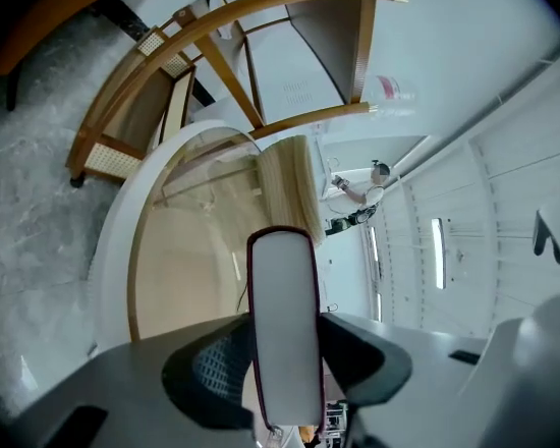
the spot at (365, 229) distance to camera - 5.10 meters
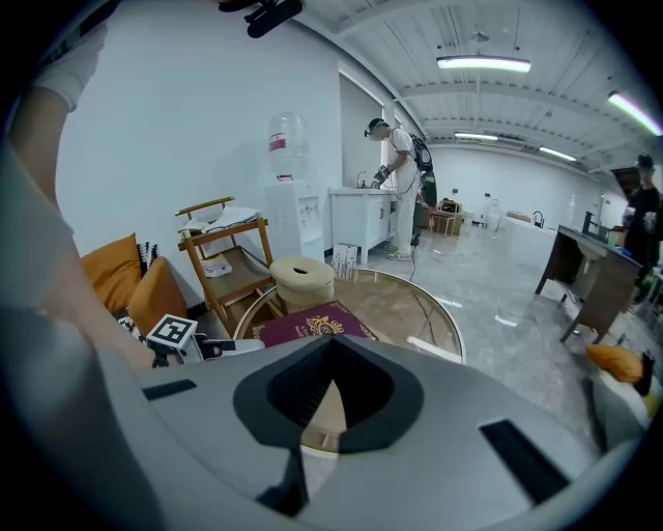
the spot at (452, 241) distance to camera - 2.46 meters
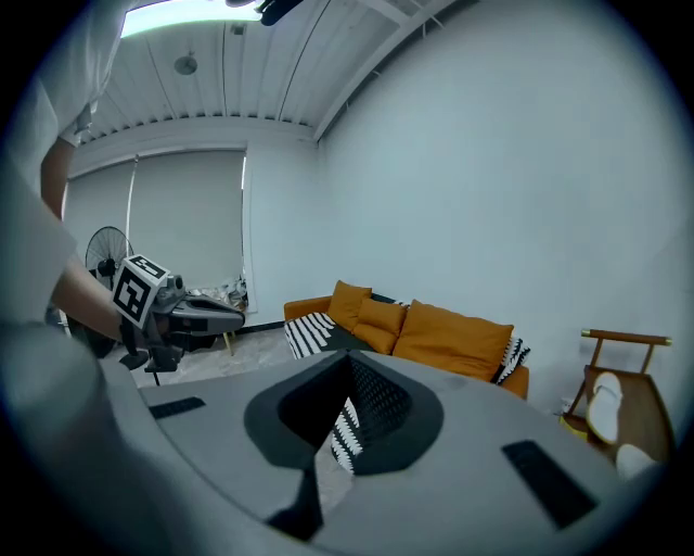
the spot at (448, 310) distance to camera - 0.84 meters
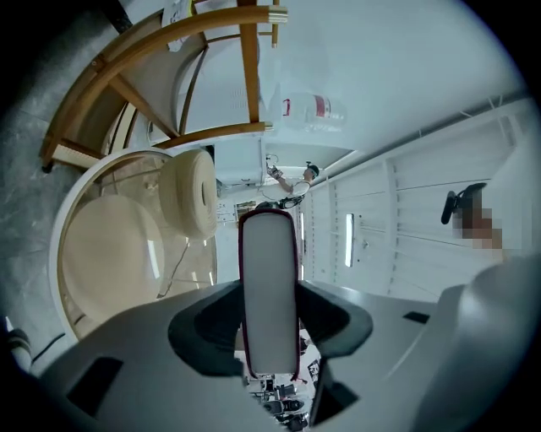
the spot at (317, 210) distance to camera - 4.69 meters
